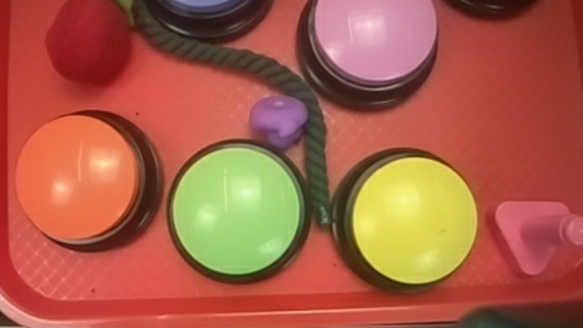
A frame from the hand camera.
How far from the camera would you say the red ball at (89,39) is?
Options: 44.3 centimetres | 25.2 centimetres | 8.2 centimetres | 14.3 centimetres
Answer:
25.2 centimetres
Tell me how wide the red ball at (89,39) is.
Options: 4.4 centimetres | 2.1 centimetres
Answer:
4.4 centimetres
